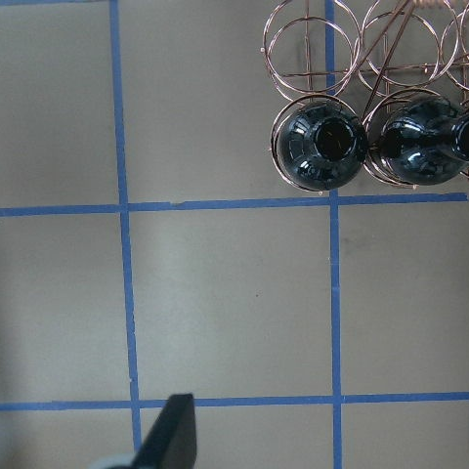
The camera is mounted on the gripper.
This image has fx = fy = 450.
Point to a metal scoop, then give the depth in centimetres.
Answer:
I don't see the metal scoop anywhere in the frame.
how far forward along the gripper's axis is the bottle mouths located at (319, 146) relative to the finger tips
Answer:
That'd be 12 cm.
